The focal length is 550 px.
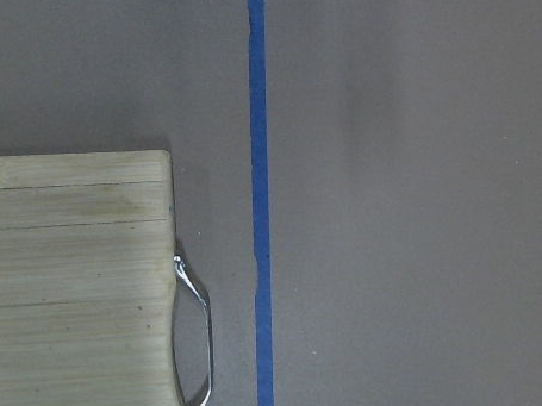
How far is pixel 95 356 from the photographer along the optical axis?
1.059ft

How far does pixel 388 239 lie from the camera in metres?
0.346

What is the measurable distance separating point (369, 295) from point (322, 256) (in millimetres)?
40

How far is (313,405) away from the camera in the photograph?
0.348 m

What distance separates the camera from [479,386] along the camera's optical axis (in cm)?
35.4

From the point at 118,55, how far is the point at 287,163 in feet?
0.395

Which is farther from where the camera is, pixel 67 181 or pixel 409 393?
pixel 409 393

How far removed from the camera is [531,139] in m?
0.349

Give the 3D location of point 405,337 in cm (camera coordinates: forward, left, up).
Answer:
(35.0, -8.6, -8.6)

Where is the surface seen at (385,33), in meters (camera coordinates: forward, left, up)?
(0.340, -0.071, 0.105)

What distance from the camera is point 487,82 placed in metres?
0.345

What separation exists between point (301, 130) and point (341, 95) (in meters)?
0.033

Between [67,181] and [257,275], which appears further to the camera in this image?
[257,275]

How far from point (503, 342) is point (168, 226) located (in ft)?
0.740

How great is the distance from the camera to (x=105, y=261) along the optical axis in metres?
0.320

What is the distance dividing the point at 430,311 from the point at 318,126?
0.451ft

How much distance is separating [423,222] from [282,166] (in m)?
0.096

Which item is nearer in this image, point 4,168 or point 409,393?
point 4,168

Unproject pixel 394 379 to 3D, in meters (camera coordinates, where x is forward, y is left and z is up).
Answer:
(0.351, -0.079, -0.113)

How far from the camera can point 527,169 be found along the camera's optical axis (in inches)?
13.76

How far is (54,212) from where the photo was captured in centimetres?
31.7
